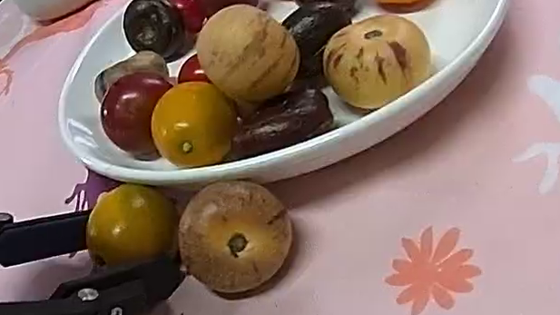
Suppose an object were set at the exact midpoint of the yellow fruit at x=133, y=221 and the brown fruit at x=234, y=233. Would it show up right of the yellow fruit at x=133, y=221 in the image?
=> yes
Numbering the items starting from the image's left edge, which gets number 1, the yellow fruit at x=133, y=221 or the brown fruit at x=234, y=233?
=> the yellow fruit
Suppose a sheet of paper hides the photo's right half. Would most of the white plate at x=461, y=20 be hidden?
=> yes
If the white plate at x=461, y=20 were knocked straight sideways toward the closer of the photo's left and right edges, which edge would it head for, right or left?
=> right
